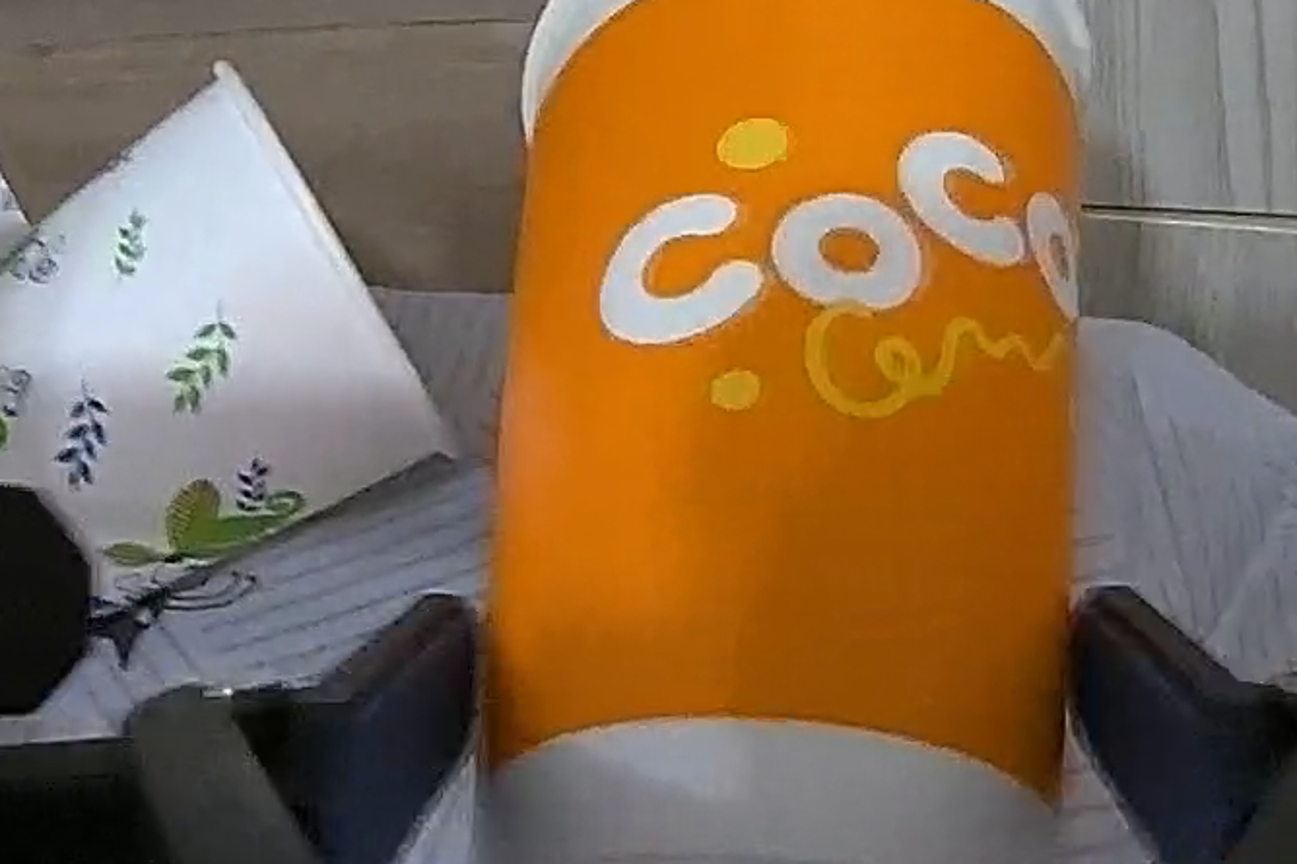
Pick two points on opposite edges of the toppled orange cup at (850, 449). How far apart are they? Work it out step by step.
Real size ≈ 6.2 cm
Edges: (496, 439), (1074, 456)
Size in the image = √((1074 - 496)² + (456 - 439)²) = 578 px
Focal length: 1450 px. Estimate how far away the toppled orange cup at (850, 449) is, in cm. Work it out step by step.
Depth = focal length · real size / size in the image = 1450 · 6.2 / 578 = 15.6 cm
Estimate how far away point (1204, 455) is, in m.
0.244
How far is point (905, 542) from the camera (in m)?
0.133
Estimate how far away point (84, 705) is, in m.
0.202
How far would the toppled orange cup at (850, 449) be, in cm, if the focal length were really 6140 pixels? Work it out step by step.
Depth = focal length · real size / size in the image = 6140 · 6.2 / 578 = 65.9 cm
